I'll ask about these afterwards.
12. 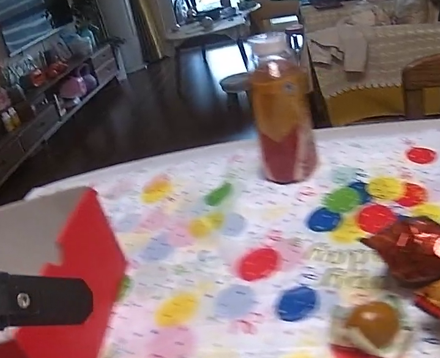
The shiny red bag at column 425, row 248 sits 13.3 in from the camera.
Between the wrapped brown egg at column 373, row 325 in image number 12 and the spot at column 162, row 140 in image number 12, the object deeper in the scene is the spot at column 162, row 140 in image number 12.
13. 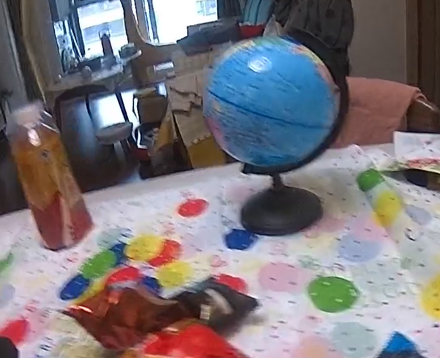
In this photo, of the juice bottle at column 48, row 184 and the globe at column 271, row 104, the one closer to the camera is the globe.
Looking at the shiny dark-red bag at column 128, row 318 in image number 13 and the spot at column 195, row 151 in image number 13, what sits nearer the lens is the shiny dark-red bag at column 128, row 318 in image number 13.
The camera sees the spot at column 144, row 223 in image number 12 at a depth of 23.0 in.
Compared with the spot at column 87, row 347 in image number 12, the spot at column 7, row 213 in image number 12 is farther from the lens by 4.5 in.
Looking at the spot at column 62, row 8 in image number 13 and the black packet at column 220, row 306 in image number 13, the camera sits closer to the black packet at column 220, row 306 in image number 13.
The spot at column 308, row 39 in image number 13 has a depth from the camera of 17.9 in.
